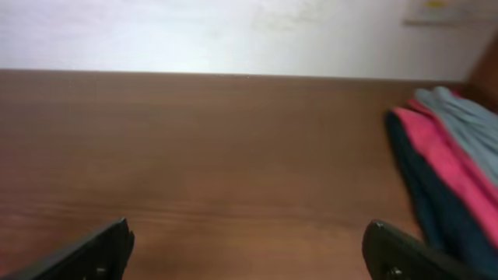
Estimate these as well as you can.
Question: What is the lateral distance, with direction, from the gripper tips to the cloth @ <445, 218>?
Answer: Right 236 mm.

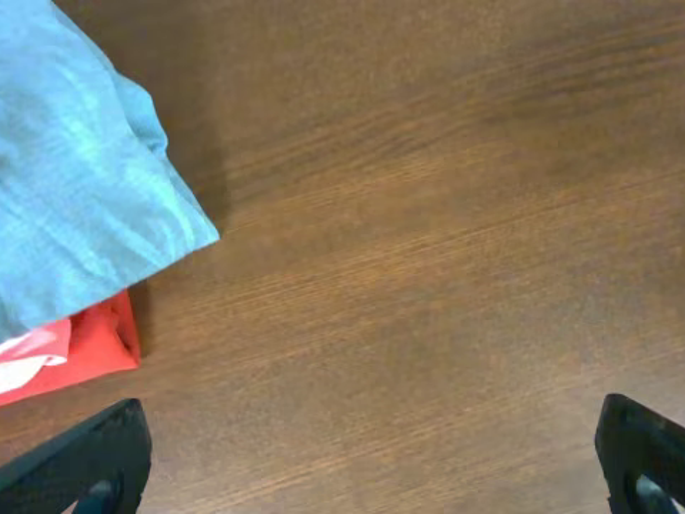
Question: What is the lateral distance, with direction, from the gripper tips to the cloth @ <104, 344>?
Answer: Left 150 mm.

